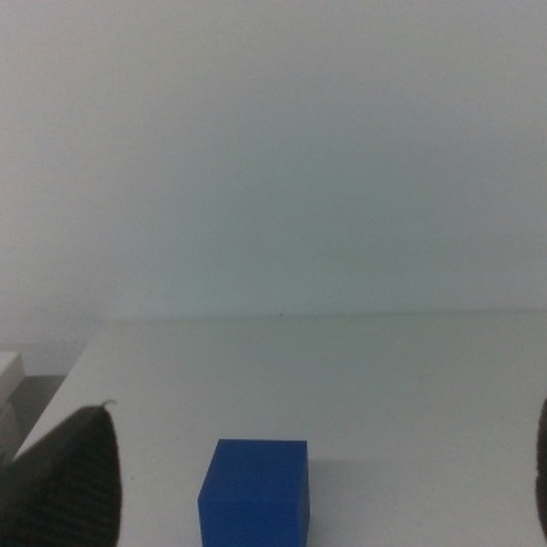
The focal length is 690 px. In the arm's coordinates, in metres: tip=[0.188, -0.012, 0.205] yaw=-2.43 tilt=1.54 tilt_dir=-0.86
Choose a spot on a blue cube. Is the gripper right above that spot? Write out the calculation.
Blue cube: pixel (252, 500)
Where the gripper would land: below the image
Gap right in the image ≈ -0.028 m
Gap up in the image ≈ 0.165 m
Image right, in the arm's axes = (cos(yaw), sin(yaw)) = (cos(-2.43), sin(-2.43)) = (-0.757, -0.653)
Image up, in the arm's axes = (-sin(yaw), cos(yaw)) = (0.653, -0.757)
Move = gap right × image right + gap up × image up = -0.028 × (-0.757, -0.653) + 0.165 × (0.653, -0.757) = (0.129, -0.107) m
Target = tip + move = (0.188, -0.012) + (0.129, -0.107) = (0.317, -0.119) m
Length of the move = √(0.129² + (-0.107)²) = 0.168 m
Lined up (within 0.02 m)? 0.168 ≥ 0.02, so no
